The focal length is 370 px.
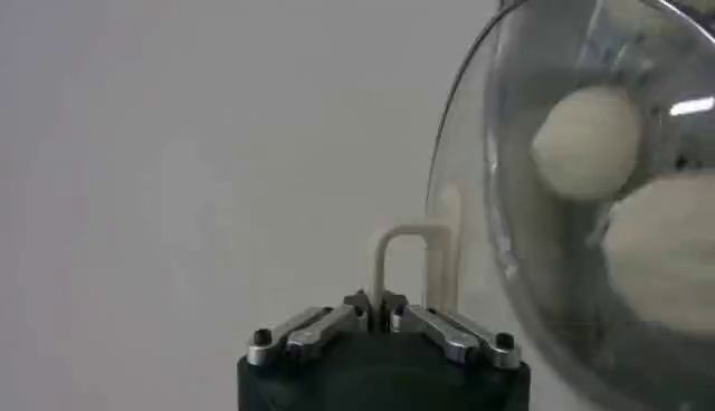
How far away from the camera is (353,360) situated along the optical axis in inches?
5.03

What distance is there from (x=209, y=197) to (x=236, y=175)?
0.049 m

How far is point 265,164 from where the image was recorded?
48.9 cm

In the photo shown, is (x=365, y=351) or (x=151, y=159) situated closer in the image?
(x=365, y=351)

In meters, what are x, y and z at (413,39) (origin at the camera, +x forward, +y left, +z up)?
(0.467, -0.071, 0.217)

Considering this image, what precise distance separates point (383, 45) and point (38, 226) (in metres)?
0.530

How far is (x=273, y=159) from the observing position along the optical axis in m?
0.487

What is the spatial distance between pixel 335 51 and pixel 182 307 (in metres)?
0.409

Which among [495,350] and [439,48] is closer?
[495,350]

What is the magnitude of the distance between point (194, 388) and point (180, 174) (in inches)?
12.22

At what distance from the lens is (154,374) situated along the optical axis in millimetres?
536

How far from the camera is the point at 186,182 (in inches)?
19.61

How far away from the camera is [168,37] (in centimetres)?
46.2

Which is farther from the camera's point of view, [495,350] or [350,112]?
[350,112]

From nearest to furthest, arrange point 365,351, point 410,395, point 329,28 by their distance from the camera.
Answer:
point 410,395 < point 365,351 < point 329,28

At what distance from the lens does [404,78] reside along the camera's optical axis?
47.3 centimetres

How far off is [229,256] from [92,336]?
0.782 ft

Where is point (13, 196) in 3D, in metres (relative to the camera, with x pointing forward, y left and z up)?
(0.499, 0.469, 0.020)

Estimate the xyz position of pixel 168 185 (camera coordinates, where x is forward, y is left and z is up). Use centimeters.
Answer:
(49.9, 25.9, 3.3)

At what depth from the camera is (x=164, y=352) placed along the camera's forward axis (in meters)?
0.531

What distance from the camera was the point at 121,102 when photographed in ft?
1.581

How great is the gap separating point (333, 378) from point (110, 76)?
53.0cm

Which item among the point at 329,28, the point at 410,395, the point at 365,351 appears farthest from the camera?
the point at 329,28
